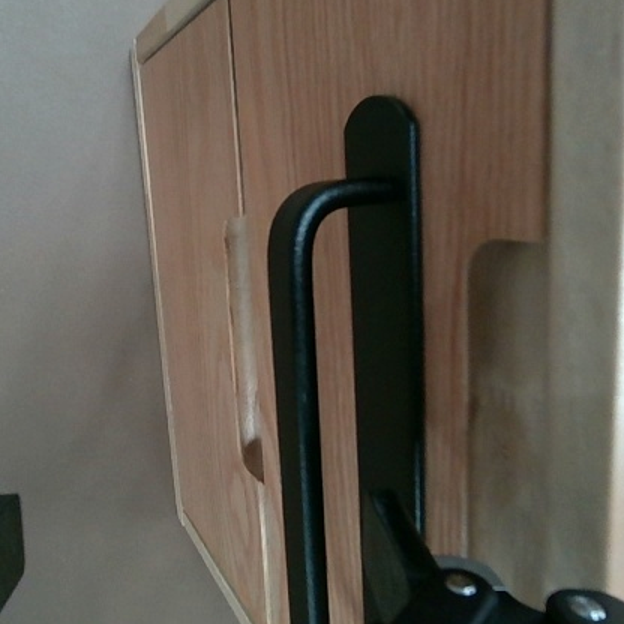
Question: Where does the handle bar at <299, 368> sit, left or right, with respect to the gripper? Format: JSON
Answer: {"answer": "right"}

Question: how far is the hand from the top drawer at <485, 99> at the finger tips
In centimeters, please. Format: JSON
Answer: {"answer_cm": 12.0}

